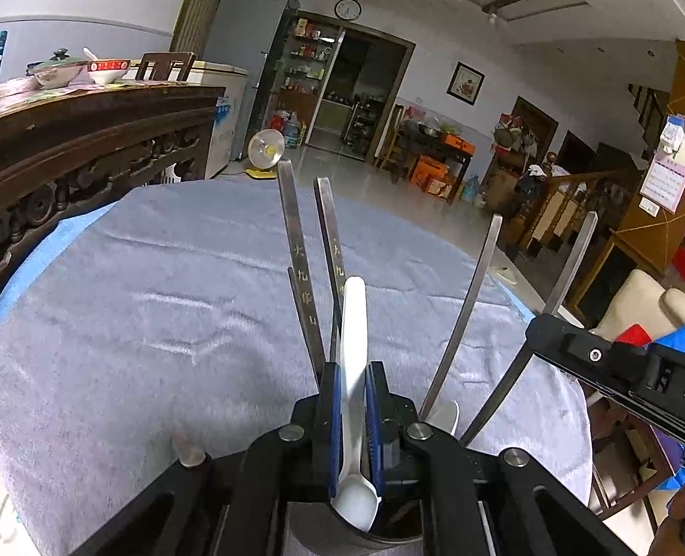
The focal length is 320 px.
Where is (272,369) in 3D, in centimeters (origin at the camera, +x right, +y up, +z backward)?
(-6.5, -8.4, -27.9)

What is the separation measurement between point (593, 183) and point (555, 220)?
25.01 inches

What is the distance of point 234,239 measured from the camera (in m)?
0.45

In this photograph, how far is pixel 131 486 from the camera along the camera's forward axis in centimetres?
14.4

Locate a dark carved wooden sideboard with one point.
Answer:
(65, 152)

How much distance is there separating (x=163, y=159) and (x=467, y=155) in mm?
3806

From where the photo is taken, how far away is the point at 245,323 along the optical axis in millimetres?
317

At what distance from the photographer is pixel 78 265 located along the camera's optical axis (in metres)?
0.29

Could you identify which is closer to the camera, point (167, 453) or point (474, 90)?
point (167, 453)

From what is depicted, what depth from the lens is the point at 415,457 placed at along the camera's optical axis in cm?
7.1

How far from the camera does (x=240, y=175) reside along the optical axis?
242.7cm

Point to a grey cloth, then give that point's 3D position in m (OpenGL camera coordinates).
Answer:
[143,307], at (-0.210, -0.028, -0.284)

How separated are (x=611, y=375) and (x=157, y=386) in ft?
0.98

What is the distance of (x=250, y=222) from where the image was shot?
0.51 meters

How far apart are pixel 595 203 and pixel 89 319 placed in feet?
12.67

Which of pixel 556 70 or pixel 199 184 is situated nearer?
pixel 199 184

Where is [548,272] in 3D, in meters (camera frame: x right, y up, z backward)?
(1.888, 0.069, -2.466)

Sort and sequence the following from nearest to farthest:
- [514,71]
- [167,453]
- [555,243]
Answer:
[167,453]
[555,243]
[514,71]

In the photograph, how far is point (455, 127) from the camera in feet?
13.00

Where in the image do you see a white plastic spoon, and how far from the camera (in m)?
[354, 339], 0.111 m

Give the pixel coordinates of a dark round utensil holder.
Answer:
[349, 539]
